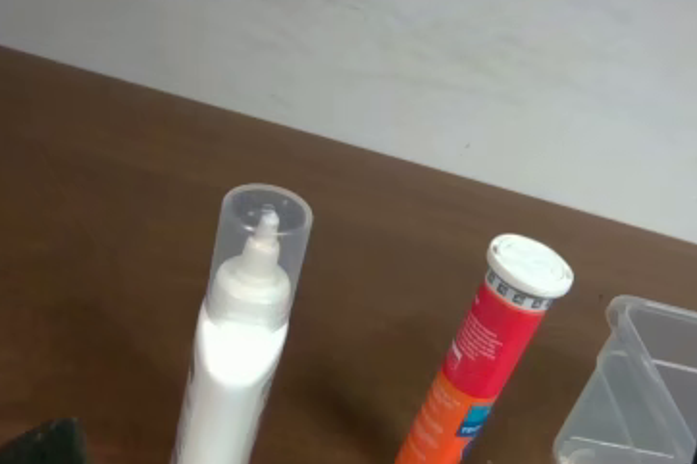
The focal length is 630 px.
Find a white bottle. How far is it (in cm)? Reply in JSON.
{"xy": [268, 216], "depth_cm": 20.1}
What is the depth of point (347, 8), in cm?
56.2
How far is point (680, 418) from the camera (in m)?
0.249
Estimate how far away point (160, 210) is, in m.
0.428
